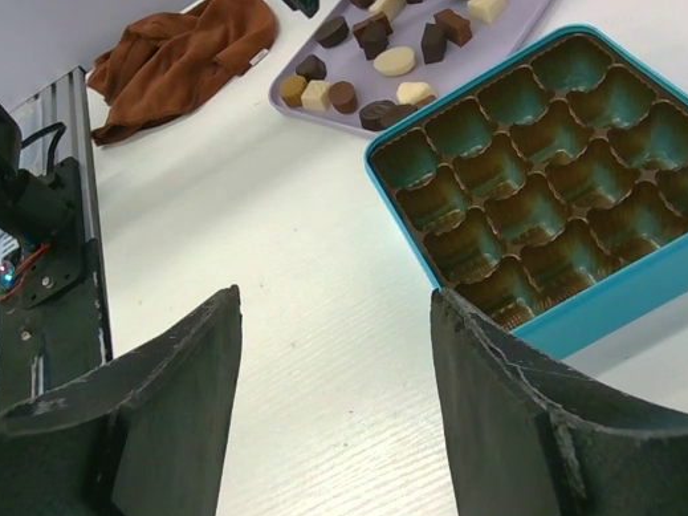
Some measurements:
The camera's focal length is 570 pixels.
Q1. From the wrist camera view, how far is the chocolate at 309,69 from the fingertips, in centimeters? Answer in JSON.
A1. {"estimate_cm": 44.5}

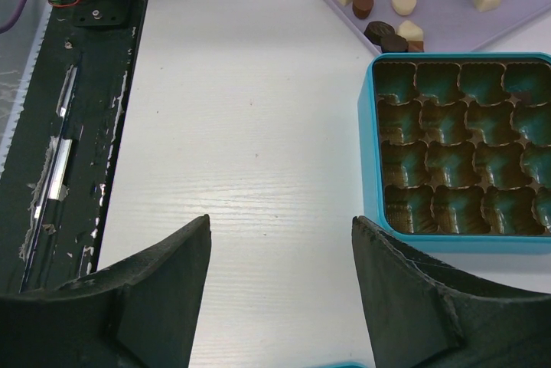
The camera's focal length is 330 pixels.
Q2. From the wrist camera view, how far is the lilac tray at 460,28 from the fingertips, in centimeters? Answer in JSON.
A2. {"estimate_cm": 38.8}

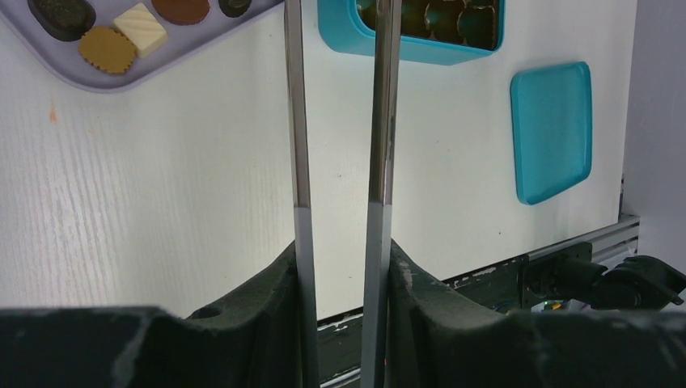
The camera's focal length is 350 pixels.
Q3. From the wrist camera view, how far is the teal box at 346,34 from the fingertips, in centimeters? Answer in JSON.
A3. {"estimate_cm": 20.8}

